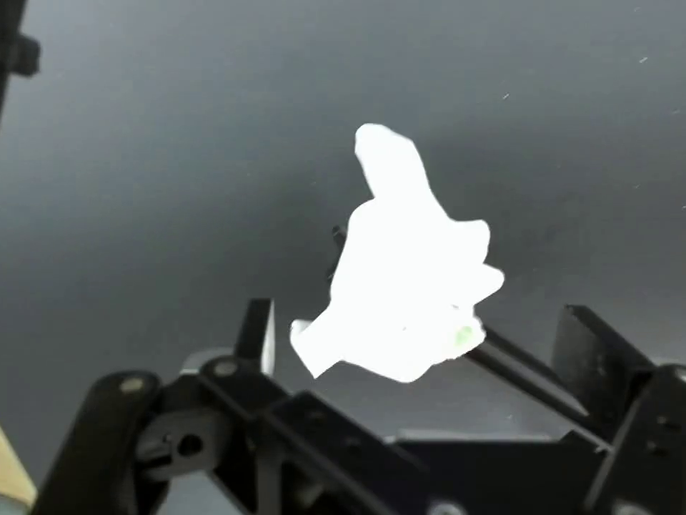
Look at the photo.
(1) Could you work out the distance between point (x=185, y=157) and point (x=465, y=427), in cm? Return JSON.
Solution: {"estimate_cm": 42.8}
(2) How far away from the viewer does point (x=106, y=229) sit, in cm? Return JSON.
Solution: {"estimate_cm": 48.4}
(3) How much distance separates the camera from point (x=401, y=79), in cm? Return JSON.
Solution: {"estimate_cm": 45.7}
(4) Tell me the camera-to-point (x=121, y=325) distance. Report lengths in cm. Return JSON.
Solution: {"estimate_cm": 52.2}
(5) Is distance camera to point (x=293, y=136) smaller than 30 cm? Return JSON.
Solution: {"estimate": false}
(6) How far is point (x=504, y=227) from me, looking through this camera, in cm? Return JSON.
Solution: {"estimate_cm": 51.6}
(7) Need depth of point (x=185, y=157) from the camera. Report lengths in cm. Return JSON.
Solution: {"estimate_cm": 46.6}
